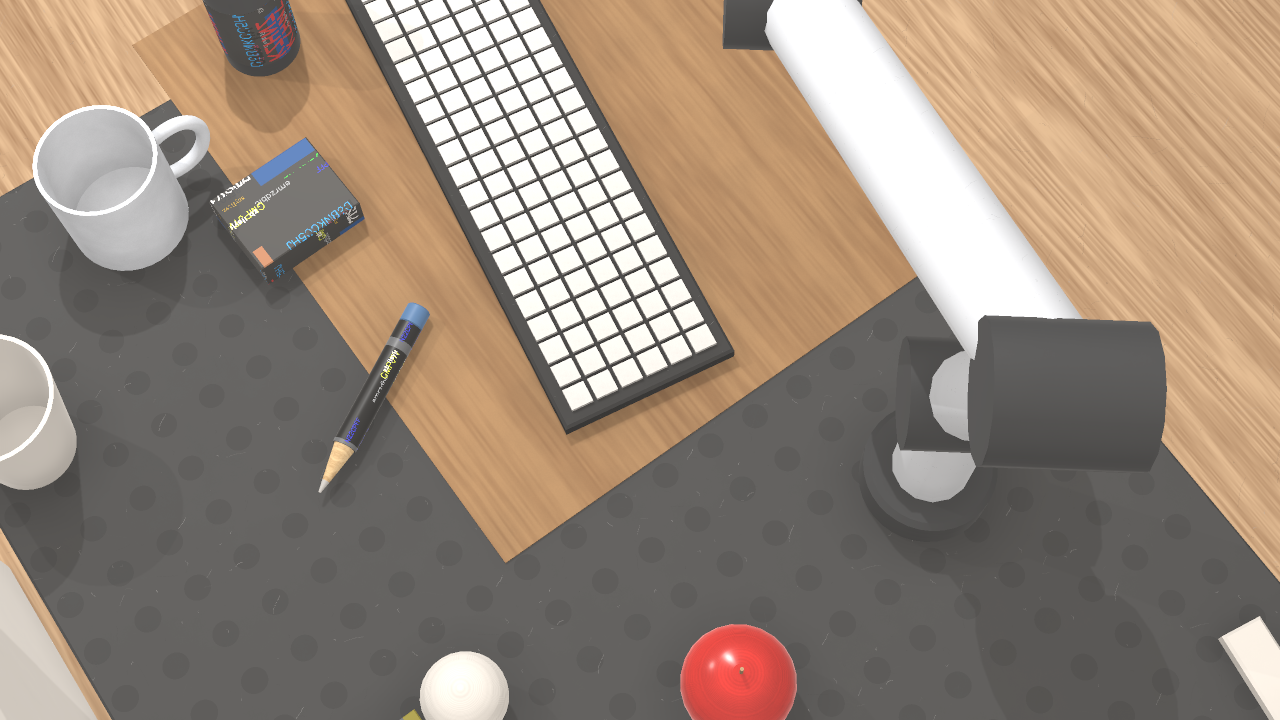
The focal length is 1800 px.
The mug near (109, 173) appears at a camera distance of 1.31 meters.
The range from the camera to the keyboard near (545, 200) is 1.28 meters.
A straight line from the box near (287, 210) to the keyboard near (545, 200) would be 0.18 meters long.
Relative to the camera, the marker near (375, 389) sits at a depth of 1.23 meters.
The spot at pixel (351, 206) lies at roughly 1.27 meters from the camera.
